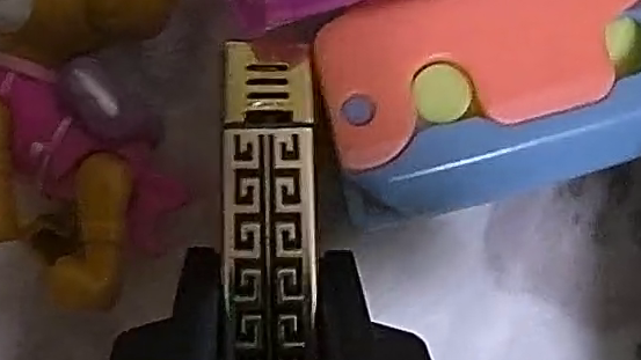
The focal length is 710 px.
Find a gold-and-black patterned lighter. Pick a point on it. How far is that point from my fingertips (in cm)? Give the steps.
Where the fingertips would meet: pixel (266, 277), depth ≈ 12.9 cm
Gold-and-black patterned lighter: pixel (269, 183), depth ≈ 11.2 cm
Ahead = object depth - fingertip depth = 11.2 - 12.9 = -1.7 cm
Right of the fingertips ≈ 0.0 cm
Down from the fingertips ≈ -2.0 cm
Distance = sqrt(ahead^2 + right^2 + down^2) = sqrt((-1.7)^2 + 0.0^2 + (-2.0)^2) = 2.6 cm
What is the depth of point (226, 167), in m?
0.113
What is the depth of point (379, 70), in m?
0.117
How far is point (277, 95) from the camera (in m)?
0.117
